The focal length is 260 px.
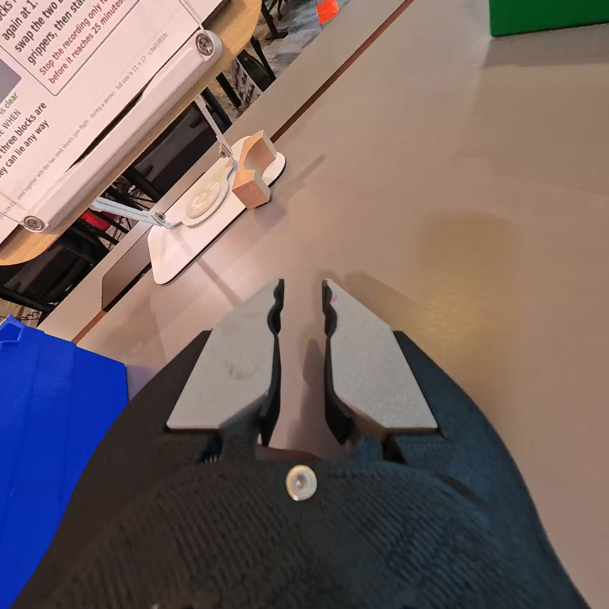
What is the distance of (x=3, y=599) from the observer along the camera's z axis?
0.375 ft

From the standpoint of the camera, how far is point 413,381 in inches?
2.98

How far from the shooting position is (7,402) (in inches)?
6.49

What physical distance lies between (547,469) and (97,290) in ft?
1.83

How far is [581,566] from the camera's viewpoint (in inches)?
3.48

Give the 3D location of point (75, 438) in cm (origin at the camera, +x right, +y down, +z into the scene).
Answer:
(-16.6, 9.7, 18.5)

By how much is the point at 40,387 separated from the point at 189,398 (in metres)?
0.21

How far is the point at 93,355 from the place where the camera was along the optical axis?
25.4 centimetres

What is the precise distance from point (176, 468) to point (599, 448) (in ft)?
0.49

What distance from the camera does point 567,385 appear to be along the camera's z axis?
109 mm

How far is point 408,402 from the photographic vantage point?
7.0 centimetres

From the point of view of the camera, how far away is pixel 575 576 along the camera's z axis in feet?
0.29

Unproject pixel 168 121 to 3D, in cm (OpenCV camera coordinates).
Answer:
(-11.3, -15.3, 21.3)

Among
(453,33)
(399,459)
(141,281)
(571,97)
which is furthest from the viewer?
(141,281)

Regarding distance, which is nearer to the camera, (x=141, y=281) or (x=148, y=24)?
(x=148, y=24)

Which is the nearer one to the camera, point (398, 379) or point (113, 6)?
point (398, 379)

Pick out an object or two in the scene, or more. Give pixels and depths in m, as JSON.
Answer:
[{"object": "wooden arch block", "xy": [253, 172], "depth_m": 0.264}, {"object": "blue bin", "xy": [49, 412], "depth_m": 0.182}]

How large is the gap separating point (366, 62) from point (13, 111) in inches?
13.90
